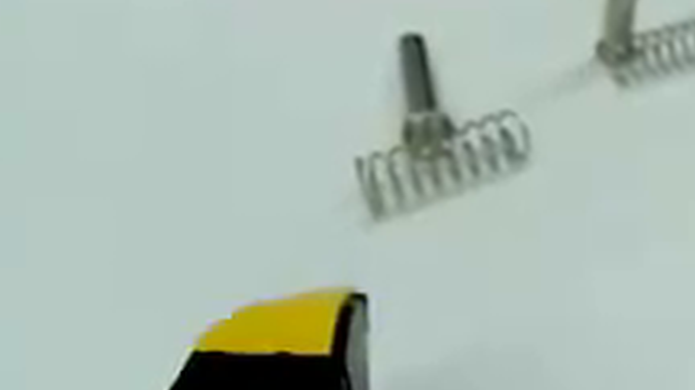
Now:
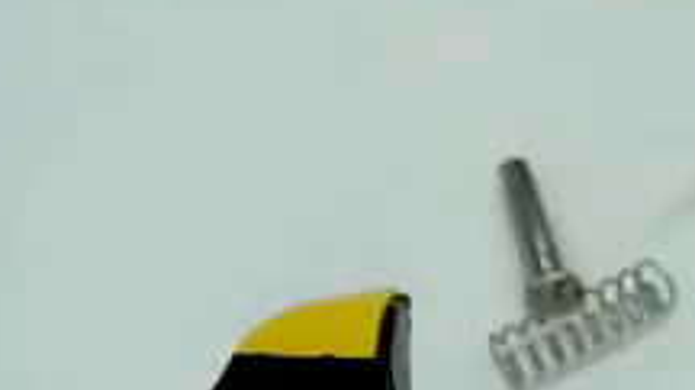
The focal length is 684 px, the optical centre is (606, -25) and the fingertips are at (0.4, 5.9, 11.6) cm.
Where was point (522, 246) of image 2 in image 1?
[411, 107]
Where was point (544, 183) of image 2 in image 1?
[436, 55]
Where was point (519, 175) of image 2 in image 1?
[414, 48]
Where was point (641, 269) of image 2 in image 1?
[503, 117]
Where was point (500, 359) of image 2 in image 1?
[364, 183]
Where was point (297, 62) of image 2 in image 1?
out of view
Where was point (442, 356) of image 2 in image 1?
[316, 197]
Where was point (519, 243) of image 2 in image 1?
[408, 104]
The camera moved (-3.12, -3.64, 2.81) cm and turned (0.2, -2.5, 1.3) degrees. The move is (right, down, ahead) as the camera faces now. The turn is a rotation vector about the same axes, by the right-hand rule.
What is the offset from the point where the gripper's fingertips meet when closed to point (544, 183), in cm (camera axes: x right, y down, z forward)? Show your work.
Match in image 1: (436, 55)
Lens distortion: small
Corrected for the turn = (436, 55) rotated by (-0.2, 2.5, -1.3) degrees = (469, 60)
Shift in y = 60 − 183 = -123 px
Pixels from centre = 60 − (-25) = 85 px
Depth = (focal length × move down − pixels from centre × move ahead) / shift = (684 × (-3.64) − 85 × 2.81) / (-123) = (-2489.76 − 238.85) / (-123) = -2728.61 / (-123) = 22.2 cm
Right of the camera ≈ -2.1 cm
Down from the camera ≈ 7.0 cm
Offset = (right, down, depth) − fingertips = (-2.1, 7.0, 22.2) − (0.4, 5.9, 11.6) = (-2.5, 1.1, 10.6) cm
Would the fingertips close on that exact spot? no
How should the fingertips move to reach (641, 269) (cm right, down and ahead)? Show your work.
Match in image 1: (503, 117)
Lens distortion: too large to triangulate
Depth by eye ≈ 18.7 cm
Right of the camera ≈ 1.1 cm
Down from the camera ≈ 8.6 cm
Offset = (right, down, depth) − fingertips = (1.1, 8.6, 18.7) − (0.4, 5.9, 11.6) = (0.7, 2.7, 7.1) cm
Would the fingertips close on that exact spot? no
